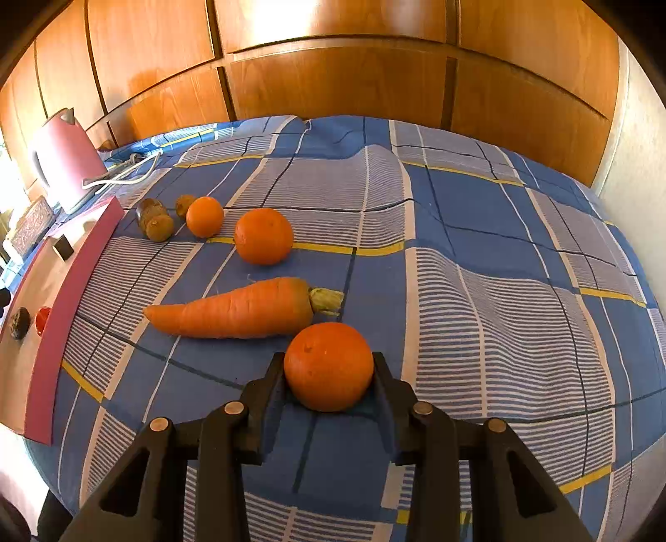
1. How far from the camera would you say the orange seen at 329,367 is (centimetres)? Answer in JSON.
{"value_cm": 9}
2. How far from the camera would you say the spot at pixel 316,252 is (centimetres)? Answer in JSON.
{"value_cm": 18}
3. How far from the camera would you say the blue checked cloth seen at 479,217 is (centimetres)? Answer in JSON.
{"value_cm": 20}
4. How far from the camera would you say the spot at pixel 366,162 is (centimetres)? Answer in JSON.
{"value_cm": 24}
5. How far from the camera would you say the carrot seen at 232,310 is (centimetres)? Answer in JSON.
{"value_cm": 13}
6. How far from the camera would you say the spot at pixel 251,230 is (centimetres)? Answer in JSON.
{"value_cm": 16}
